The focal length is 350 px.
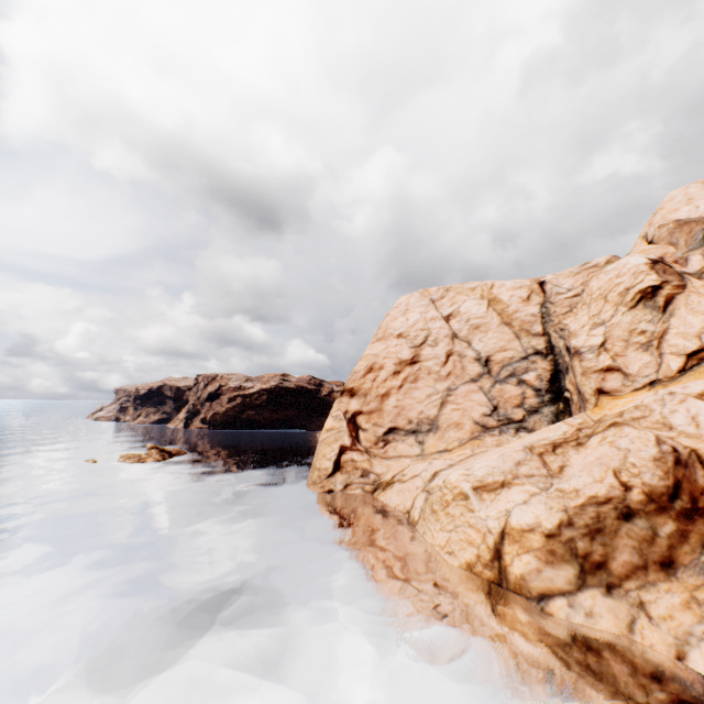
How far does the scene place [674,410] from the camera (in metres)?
20.9

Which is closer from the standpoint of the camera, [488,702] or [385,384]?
[488,702]

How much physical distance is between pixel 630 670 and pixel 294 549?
17.2 metres

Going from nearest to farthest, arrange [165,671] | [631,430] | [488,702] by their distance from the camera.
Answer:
1. [488,702]
2. [165,671]
3. [631,430]

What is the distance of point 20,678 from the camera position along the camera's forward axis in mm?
12281

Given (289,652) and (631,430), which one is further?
(631,430)

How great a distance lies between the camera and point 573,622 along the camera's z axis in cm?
1589

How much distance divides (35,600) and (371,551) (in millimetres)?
17414

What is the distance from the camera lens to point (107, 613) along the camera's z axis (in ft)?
52.3

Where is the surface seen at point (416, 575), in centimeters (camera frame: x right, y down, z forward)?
(360, 1253, 1970)

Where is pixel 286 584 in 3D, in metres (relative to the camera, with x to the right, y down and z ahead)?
(-3.46, 12.30, 18.61)

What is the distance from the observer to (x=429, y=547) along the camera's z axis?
2342 cm

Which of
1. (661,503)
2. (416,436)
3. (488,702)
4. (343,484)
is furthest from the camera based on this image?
(416,436)

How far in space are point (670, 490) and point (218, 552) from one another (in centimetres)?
2553

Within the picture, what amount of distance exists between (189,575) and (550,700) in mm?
17286

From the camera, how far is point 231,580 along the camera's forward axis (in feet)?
61.9

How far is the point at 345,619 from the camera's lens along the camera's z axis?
51.8ft

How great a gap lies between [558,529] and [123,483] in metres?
41.1

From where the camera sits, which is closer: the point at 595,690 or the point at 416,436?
the point at 595,690

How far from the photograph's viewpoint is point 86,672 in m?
12.6

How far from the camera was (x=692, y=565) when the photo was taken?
52.6 feet

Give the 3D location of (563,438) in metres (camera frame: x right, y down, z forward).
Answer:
(15.16, 6.18, 25.20)

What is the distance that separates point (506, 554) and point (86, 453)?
62.5 metres
